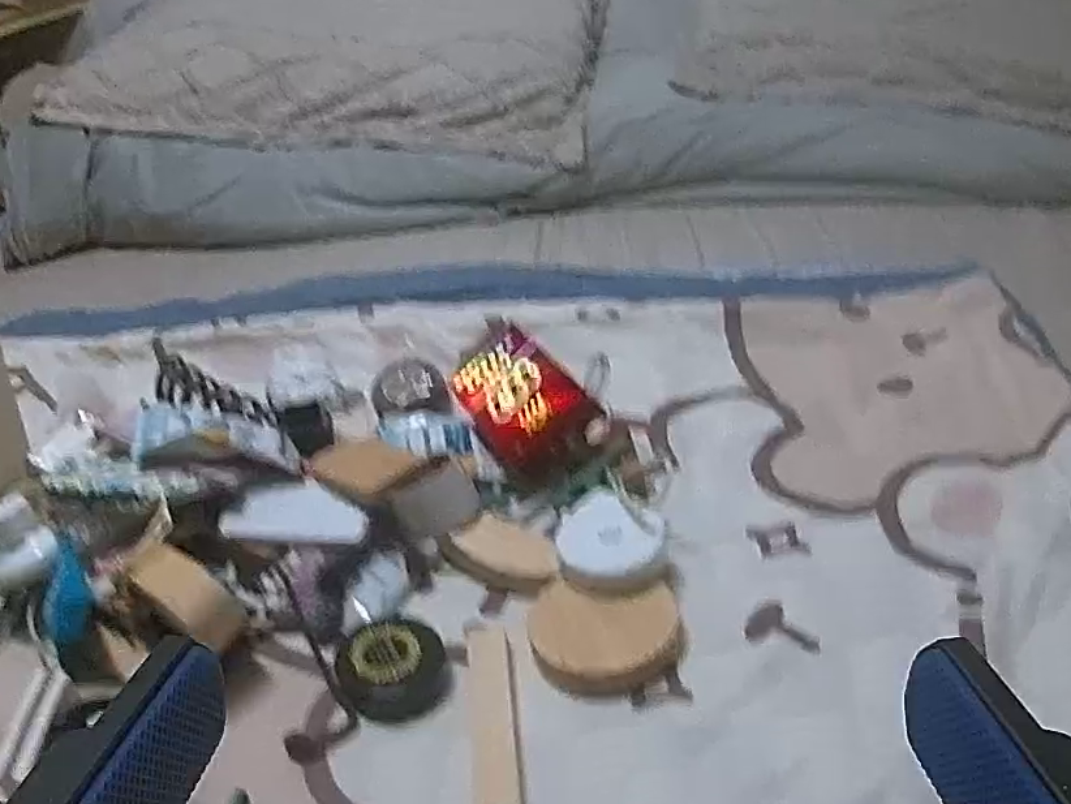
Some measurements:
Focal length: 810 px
* **the round wooden disc near 596,643 distance from lens (centimeters):** 32.9
* **length of the round wooden disc near 596,643 (centimeters):** 6.5
